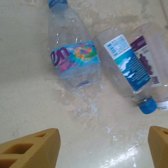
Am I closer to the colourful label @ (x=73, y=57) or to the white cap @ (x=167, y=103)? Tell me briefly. The colourful label sits closer.
